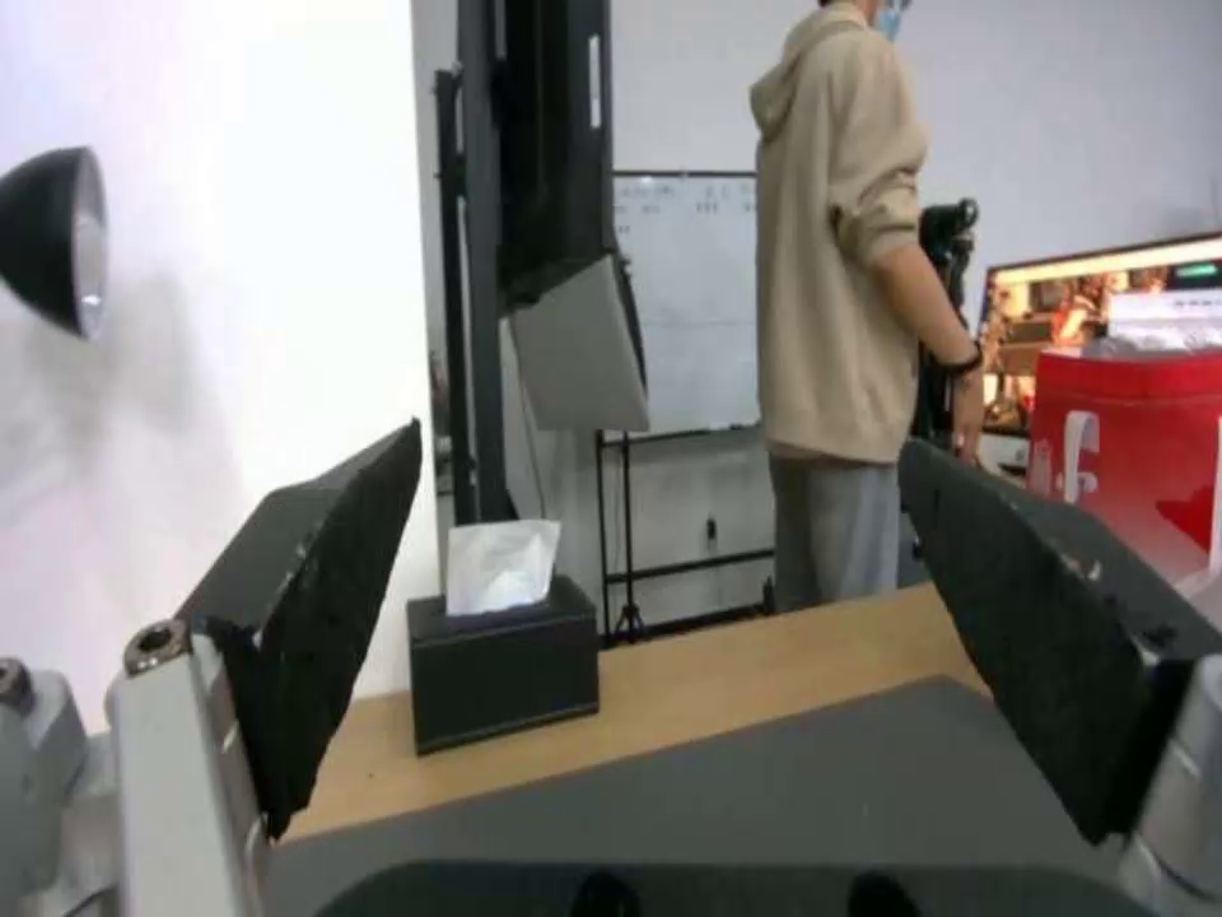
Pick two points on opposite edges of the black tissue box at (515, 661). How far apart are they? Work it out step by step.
Physical span ≈ 20.2 cm
Endpoints: (411, 678), (597, 648)
Span in the image = sqrt((597 - 411)^2 + (678 - 648)^2) = 188 px
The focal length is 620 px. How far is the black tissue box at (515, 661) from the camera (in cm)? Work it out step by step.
Depth = focal length * physical span / span in the image = 620 * 20.2 / 188 = 66.6 cm
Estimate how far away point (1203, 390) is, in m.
0.48
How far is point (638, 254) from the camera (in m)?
2.91
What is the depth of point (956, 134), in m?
3.43
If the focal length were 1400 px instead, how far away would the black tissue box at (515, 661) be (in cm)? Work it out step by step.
Depth = focal length * physical span / span in the image = 1400 * 20.2 / 188 = 150.4 cm
